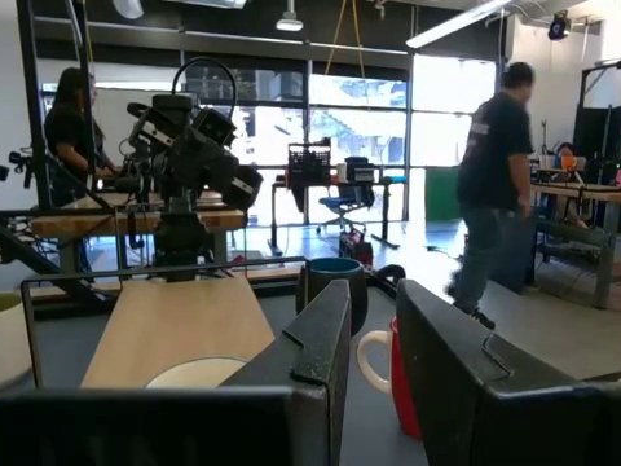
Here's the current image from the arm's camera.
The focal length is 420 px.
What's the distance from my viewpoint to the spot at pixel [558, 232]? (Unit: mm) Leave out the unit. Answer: 2705
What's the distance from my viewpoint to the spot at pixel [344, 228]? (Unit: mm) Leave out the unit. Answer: 3826
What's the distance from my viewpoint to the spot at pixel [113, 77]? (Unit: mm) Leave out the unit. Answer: 3584
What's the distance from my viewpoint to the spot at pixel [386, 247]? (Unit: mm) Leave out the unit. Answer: 3790
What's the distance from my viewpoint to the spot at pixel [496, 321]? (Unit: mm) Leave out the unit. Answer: 2271
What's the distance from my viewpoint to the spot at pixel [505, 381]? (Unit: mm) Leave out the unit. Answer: 58
